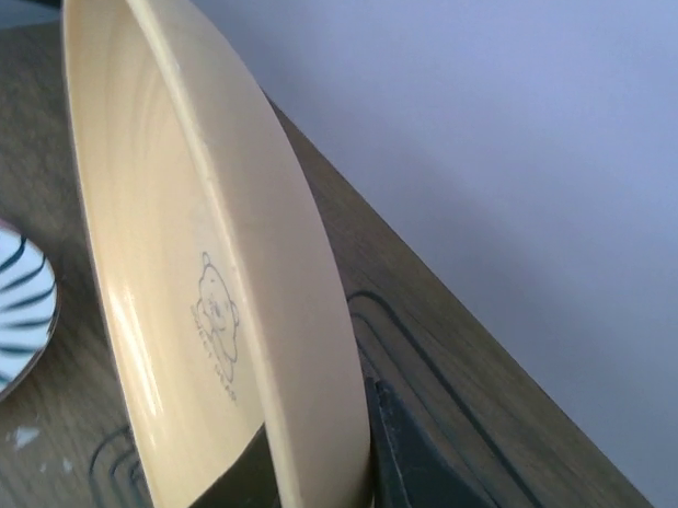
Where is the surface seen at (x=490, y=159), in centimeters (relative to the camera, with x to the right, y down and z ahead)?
(15.4, -9.6, 43.4)

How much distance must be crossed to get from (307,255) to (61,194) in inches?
19.42

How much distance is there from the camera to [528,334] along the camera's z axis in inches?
19.74

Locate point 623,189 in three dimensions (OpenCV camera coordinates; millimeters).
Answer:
(239, -54, 358)

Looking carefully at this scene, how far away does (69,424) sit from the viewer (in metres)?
0.354

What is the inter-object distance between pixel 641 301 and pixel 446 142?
24.0 centimetres

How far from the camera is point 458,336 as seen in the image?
0.524 metres

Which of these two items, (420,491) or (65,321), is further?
(65,321)

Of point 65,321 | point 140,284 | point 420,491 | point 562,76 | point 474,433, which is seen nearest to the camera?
point 420,491

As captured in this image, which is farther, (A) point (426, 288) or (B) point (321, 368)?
(A) point (426, 288)

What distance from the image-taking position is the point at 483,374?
506 millimetres

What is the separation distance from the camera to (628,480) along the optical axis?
493 mm

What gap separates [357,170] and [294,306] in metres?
0.533

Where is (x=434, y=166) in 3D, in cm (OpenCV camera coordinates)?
(10.9, -10.0, 48.9)

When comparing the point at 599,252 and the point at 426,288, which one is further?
the point at 426,288

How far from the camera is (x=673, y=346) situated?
0.391 m

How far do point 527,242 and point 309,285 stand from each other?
1.419 feet

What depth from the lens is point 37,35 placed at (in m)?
0.563

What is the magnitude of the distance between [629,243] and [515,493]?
0.907 ft

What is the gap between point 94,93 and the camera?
0.499 ft

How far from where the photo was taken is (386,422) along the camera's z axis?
0.232 feet

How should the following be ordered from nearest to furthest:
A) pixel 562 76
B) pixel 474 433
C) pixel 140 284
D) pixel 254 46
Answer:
pixel 140 284
pixel 562 76
pixel 474 433
pixel 254 46

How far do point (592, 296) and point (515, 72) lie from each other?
0.229 metres
